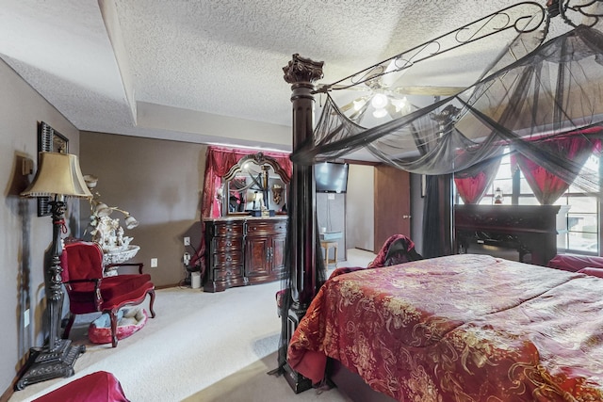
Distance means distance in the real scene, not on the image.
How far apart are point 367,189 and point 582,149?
231 inches

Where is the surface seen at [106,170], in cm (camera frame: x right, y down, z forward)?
(-263, -41, 370)

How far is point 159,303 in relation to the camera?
343 cm

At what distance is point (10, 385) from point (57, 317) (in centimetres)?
48

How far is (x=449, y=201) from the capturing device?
331cm

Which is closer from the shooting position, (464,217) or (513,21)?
(513,21)

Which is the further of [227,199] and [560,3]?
[227,199]

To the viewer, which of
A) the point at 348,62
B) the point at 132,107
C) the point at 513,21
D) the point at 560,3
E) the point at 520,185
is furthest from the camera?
the point at 520,185

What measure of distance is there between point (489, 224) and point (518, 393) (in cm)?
368

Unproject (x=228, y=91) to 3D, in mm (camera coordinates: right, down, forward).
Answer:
(-824, -1233, 3094)

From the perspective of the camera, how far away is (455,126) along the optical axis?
1.86 metres

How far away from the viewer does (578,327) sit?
1235 mm

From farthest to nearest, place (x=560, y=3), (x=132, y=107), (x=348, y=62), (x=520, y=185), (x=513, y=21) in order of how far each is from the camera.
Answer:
(x=520, y=185), (x=132, y=107), (x=348, y=62), (x=513, y=21), (x=560, y=3)

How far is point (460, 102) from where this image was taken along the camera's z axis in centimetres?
154

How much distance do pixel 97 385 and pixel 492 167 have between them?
321 centimetres

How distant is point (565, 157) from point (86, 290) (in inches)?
135

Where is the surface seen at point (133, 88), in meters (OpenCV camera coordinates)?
(-1.79, -1.19, 2.92)

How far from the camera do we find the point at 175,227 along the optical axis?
4141 millimetres

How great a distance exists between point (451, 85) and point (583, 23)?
1824mm

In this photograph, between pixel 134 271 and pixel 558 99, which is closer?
pixel 558 99

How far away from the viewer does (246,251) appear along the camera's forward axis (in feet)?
13.6

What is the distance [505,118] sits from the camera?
133cm

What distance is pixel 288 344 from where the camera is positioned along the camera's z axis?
203 cm
